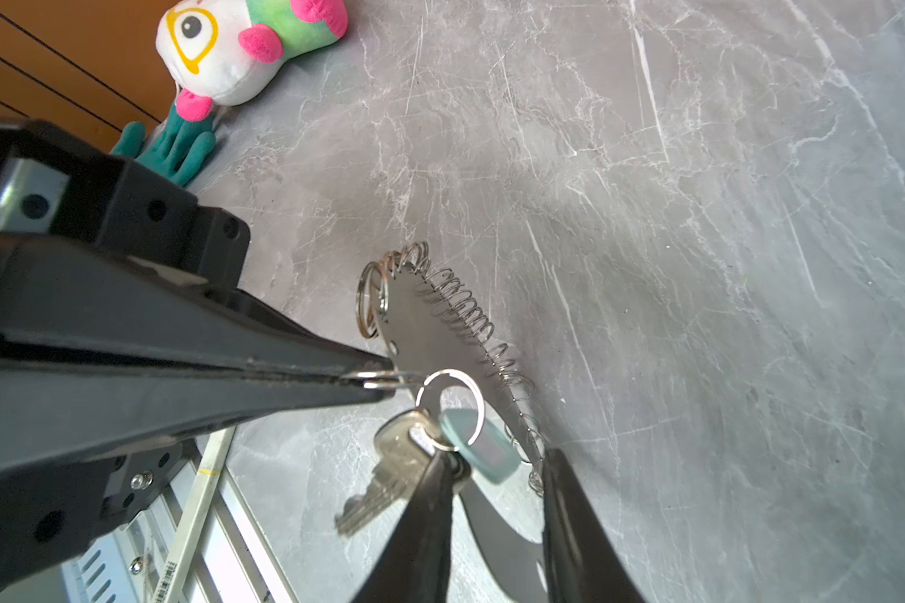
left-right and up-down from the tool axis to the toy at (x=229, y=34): left: 25.9 cm, then up: 9.7 cm
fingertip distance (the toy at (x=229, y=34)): 44.5 cm
